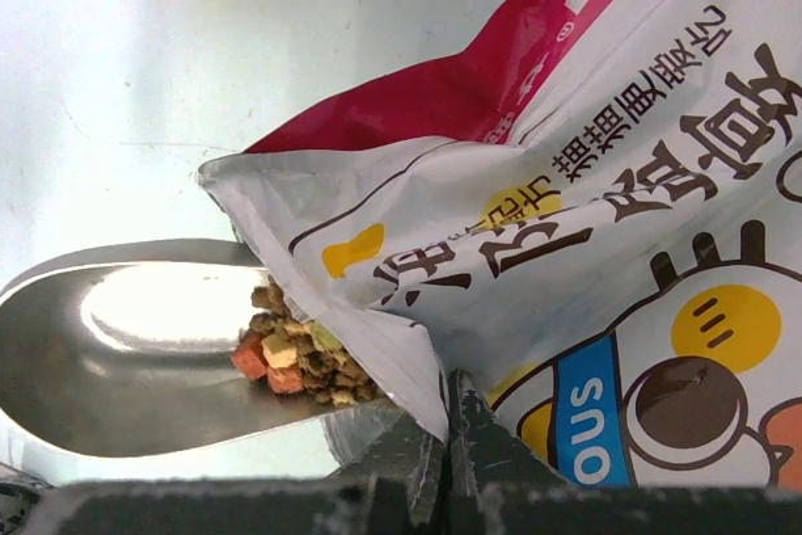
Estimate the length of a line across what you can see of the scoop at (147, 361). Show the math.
Real span ≈ 7.2 cm
Opposite edges: (144, 456), (151, 241)
Span in pixels = √((151 - 144)² + (456 - 241)²) = 215 px
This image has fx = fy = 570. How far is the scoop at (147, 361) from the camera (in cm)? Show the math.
Distance = focal length × real span / span in pixels = 570 × 7.2 / 215 = 19.1 cm
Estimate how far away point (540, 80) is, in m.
0.231
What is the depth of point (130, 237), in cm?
41.2
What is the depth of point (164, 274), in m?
0.185
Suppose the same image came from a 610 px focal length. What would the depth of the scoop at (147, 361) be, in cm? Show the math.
Distance = focal length × real span / span in pixels = 610 × 7.2 / 215 = 20.4 cm
